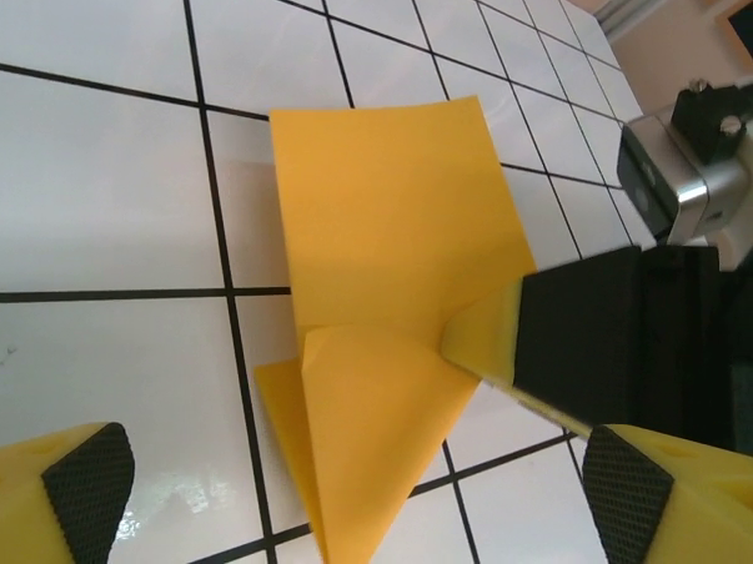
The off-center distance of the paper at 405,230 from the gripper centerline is 2.1 centimetres to the right.
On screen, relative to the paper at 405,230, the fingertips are lower.
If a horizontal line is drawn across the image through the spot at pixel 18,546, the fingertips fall above it.
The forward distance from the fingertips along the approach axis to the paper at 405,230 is 13.2 centimetres.
